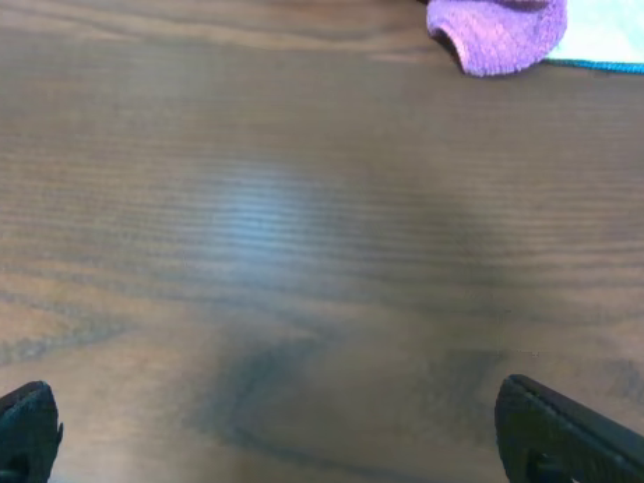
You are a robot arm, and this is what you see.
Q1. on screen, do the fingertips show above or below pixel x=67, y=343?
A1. below

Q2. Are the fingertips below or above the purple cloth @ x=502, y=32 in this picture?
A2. below

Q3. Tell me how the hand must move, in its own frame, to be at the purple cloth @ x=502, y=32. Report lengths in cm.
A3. 13.6 centimetres right, 7.7 centimetres up, 22.0 centimetres forward

